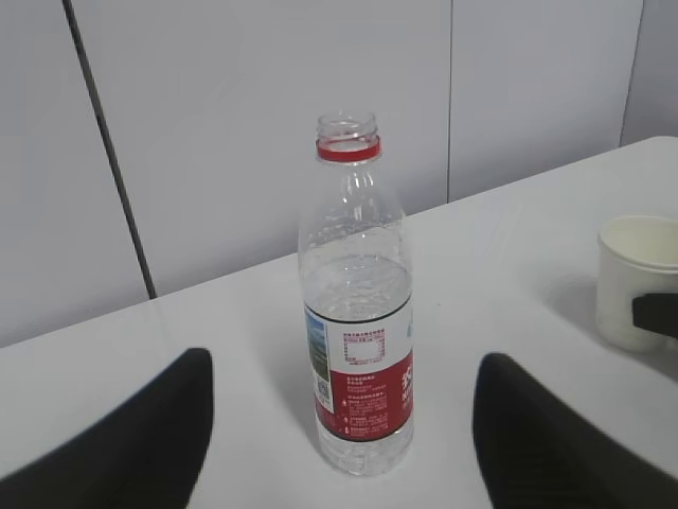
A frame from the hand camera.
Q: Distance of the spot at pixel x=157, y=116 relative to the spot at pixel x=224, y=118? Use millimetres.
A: 63
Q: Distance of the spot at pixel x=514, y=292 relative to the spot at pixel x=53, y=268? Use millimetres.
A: 426
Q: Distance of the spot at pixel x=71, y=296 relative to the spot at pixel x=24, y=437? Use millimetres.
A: 168
